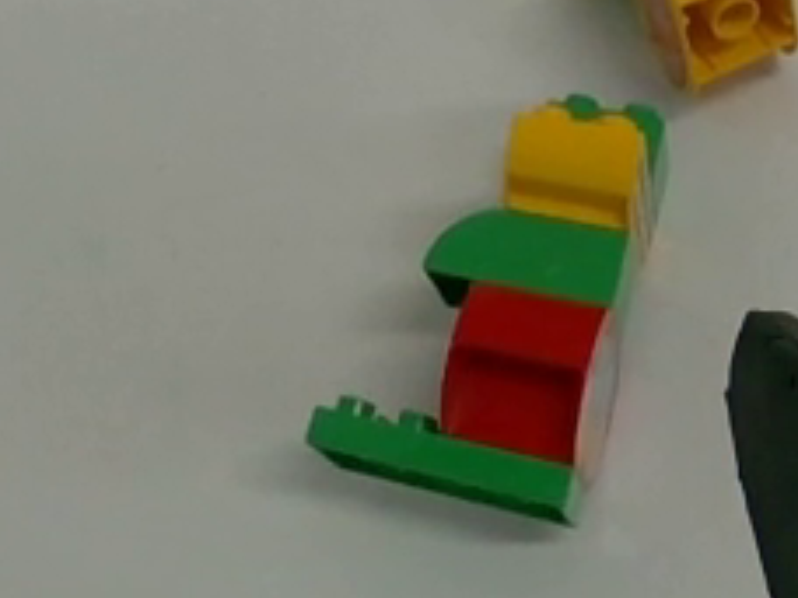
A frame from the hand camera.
Suppose a camera move to centre the yellow-orange lego at [572, 166] is too small. Which side of centre will the yellow-orange lego at [572, 166] still be on, left or right? Answer: Right
Suppose a sheet of paper hides the photo's right half. Would most of the yellow-orange lego at [572, 166] be hidden? Answer: Yes
